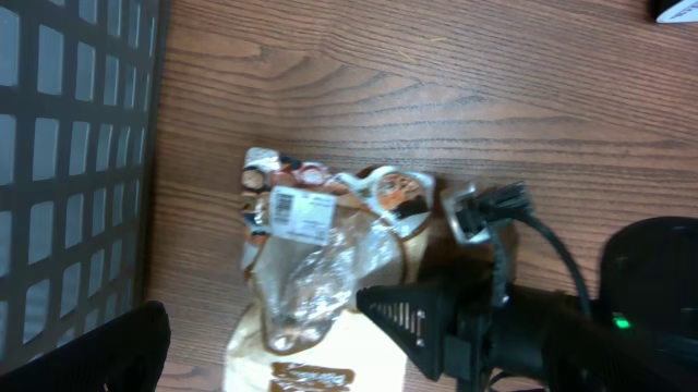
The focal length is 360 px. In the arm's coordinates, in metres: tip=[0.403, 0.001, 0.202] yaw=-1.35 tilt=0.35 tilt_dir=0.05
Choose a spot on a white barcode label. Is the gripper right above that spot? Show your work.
White barcode label: at (301, 208)
Spot straight below the gripper: (335, 214)
Error right in the image ~ -0.027 m
Error up in the image ~ 0.005 m
Image right, in the arm's axes = (cos(yaw), sin(yaw)) = (cos(-1.35), sin(-1.35)) = (0.219, -0.976)
Image up, in the arm's axes = (-sin(yaw), cos(yaw)) = (0.976, 0.219)
Move = error right * image right + error up * image up = -0.027 * (0.219, -0.976) + 0.005 * (0.976, 0.219) = (-0.001, 0.027) m
Target = tip + move = (0.403, 0.001) + (-0.001, 0.027) = (0.402, 0.028) m
Distance to move = sqrt((-0.001)**2 + 0.027**2) = 0.027 m
Lined up (within 0.02 m)? 0.027 >= 0.02, so no
